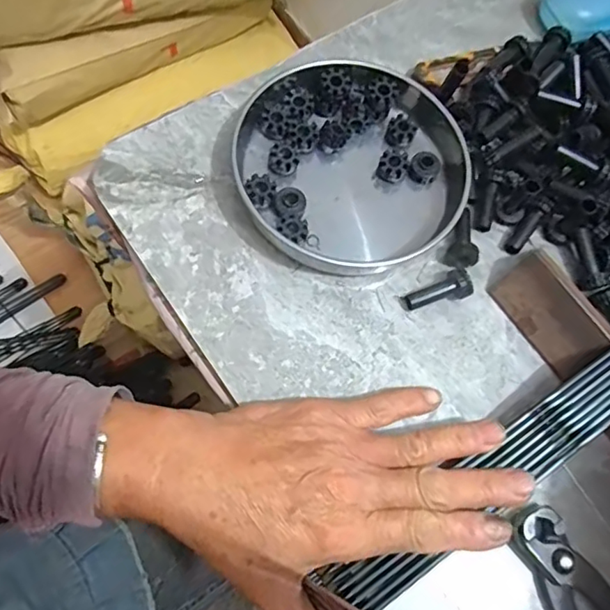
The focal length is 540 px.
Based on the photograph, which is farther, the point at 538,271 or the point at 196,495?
the point at 538,271

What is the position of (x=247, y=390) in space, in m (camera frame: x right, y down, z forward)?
(-0.032, 0.047, 0.299)

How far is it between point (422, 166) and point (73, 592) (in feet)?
1.37

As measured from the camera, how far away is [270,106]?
0.34 meters

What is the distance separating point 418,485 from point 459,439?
34 mm

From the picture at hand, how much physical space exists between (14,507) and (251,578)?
11.1 cm

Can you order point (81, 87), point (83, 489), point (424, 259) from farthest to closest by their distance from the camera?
1. point (81, 87)
2. point (424, 259)
3. point (83, 489)

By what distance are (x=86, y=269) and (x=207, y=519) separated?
0.97 metres

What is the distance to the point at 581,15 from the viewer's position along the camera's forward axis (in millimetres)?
390

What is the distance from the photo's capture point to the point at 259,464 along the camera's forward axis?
257 mm

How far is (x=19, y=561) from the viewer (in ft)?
1.43

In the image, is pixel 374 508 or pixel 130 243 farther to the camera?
pixel 130 243

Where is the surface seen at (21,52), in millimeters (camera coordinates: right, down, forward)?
(-482, -429, 926)

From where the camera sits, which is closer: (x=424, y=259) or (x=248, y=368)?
(x=248, y=368)

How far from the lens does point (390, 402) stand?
285mm

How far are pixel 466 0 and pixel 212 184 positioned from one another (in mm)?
251

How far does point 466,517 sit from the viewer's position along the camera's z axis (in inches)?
10.37

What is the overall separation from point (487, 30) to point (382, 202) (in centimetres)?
17.2

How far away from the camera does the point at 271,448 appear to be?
10.32 inches

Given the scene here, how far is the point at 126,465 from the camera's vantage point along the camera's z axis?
24.4cm

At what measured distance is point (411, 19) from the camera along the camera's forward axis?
15.99 inches

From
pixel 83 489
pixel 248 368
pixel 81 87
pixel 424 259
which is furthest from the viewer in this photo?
pixel 81 87

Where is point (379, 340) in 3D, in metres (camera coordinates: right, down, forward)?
(0.043, 0.020, 0.315)
